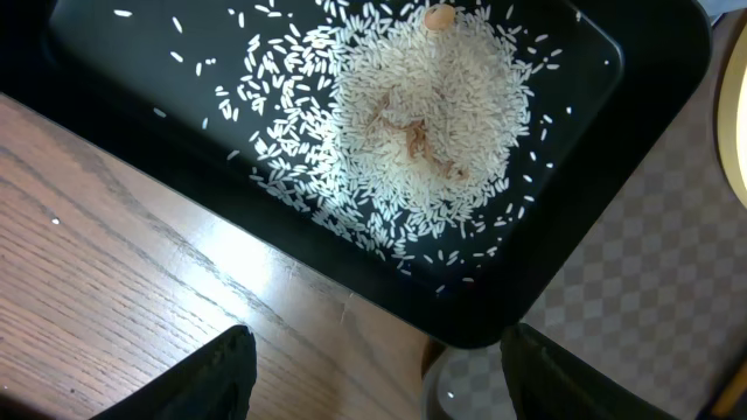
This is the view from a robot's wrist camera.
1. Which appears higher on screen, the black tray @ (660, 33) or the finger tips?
The black tray @ (660, 33)
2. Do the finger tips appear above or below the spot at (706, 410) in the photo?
Above
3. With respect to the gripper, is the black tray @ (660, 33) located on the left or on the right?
Right
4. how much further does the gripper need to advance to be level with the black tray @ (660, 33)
12.6 cm
